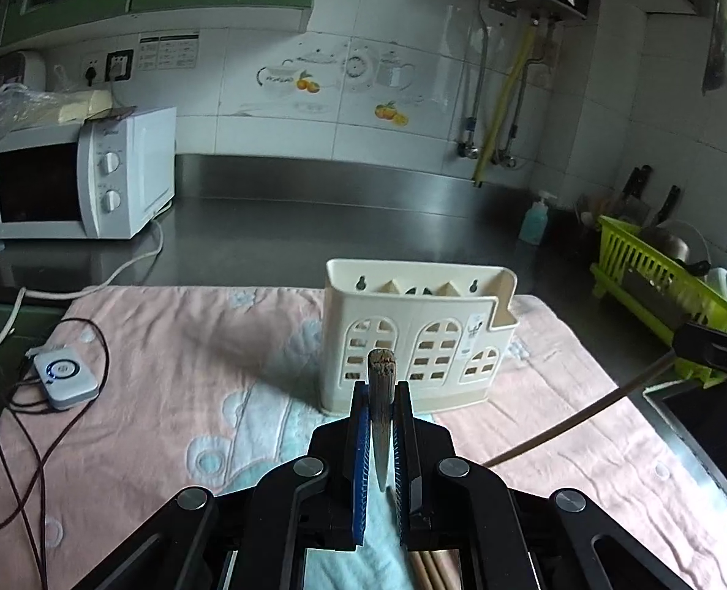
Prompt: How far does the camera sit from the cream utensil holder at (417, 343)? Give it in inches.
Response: 13.0

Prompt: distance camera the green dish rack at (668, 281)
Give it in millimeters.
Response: 565

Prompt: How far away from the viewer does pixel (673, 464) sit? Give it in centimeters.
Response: 32.1

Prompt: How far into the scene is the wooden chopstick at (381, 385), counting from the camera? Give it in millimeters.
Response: 119

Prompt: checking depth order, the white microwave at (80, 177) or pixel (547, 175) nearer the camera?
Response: white microwave at (80, 177)

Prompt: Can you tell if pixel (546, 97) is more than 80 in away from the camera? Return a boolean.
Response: False

